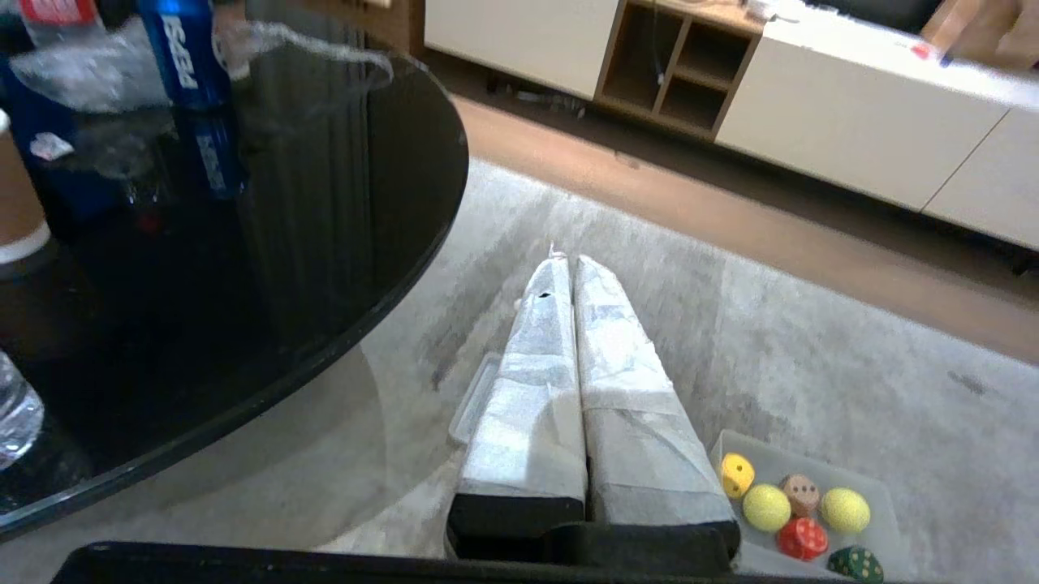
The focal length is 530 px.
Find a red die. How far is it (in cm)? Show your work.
Location: (802, 540)
Edge pixels: (781, 552), (822, 527)
Span in the image = √((822 - 781)² + (552 - 527)²) = 48 px
Actual span ≈ 6.9 cm
Distance from the camera = focal length × actual span / span in the image = 530 × 6.9 / 48 = 76.2 cm
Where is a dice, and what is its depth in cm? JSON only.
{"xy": [799, 487], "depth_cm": 81.3}
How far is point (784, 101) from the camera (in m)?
1.40
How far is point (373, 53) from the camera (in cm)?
72.9
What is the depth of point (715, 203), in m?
1.49
